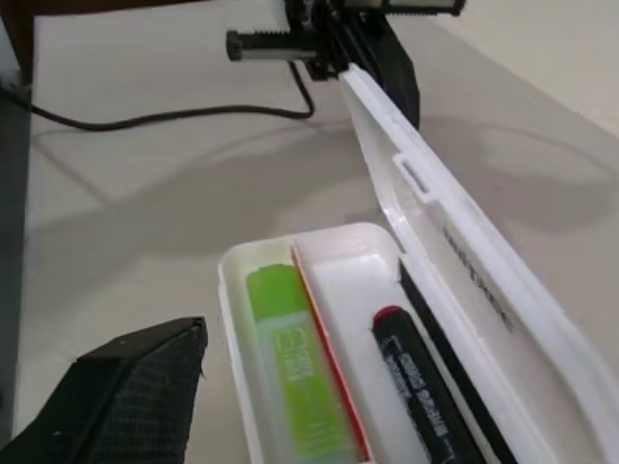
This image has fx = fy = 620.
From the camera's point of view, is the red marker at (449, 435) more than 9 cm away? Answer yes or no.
yes

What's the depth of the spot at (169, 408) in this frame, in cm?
8.5 cm, roughly.

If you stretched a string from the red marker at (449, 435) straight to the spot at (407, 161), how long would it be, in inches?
roughly 4.0 in

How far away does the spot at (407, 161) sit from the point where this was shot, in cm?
Depth: 23.5 cm.

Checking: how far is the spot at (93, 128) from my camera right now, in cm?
Maybe 44.1 cm.

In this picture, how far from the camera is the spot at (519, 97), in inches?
About 18.6 in from the camera.

